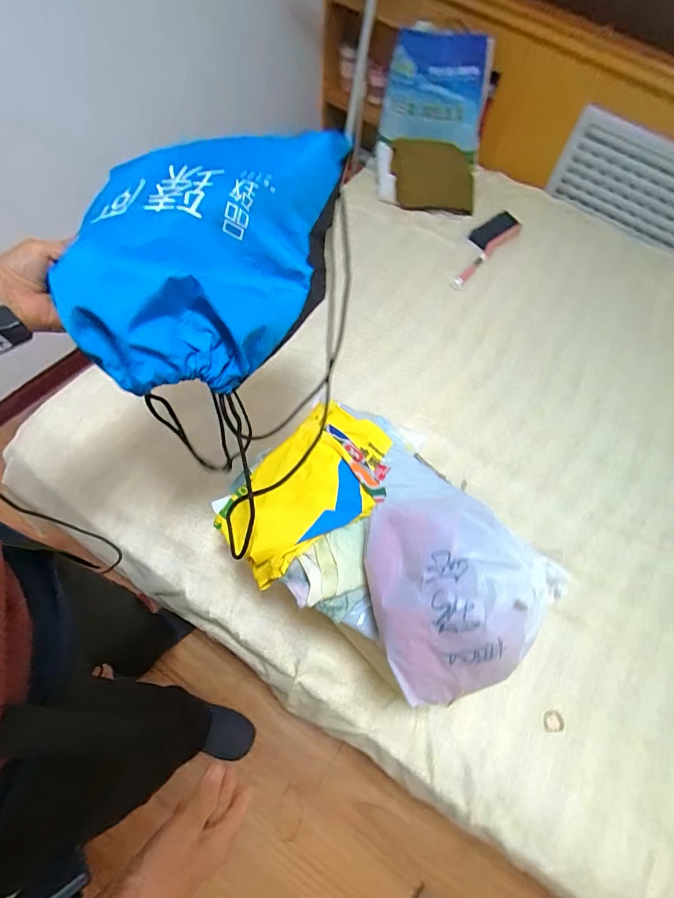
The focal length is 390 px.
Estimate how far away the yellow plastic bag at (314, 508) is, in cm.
61.0
